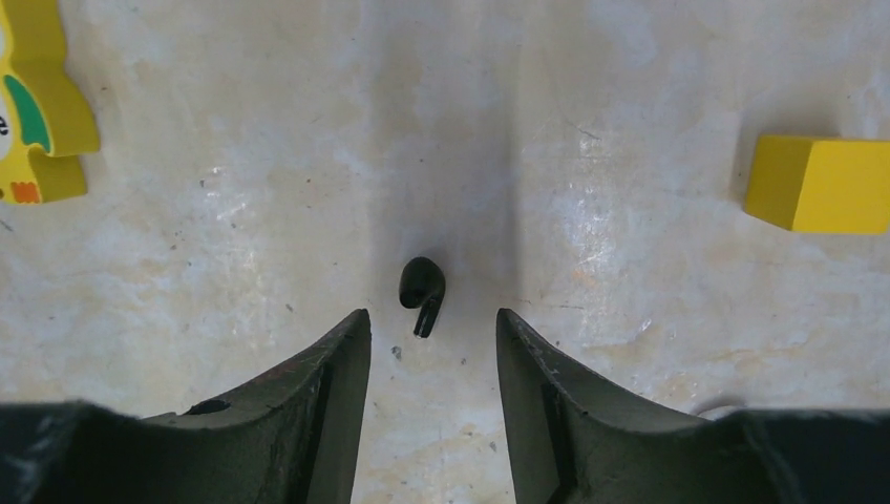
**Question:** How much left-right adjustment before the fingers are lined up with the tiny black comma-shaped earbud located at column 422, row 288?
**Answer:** Left: 0.4 centimeters.

